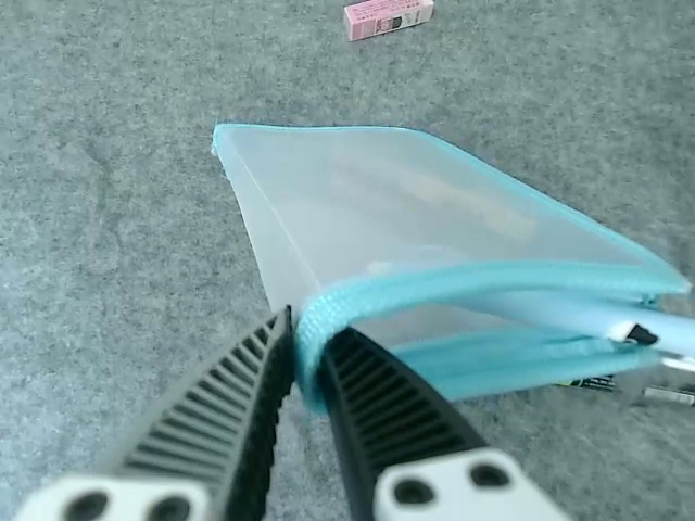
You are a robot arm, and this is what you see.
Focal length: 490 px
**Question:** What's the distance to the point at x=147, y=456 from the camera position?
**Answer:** 7.9 centimetres

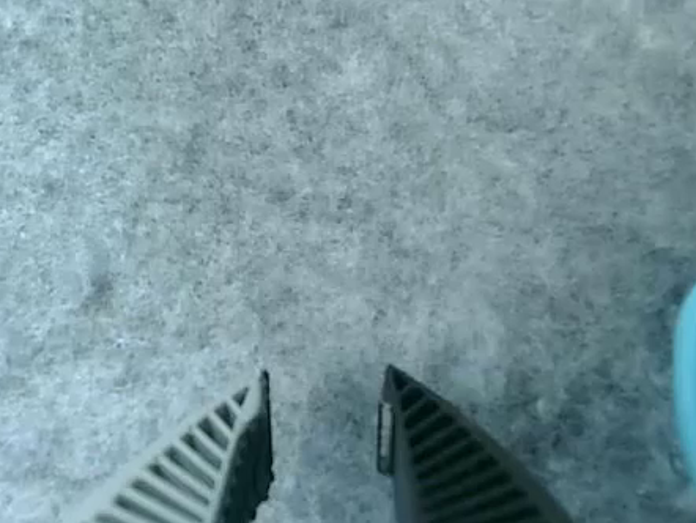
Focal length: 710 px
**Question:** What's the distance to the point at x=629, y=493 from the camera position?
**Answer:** 14.7 centimetres

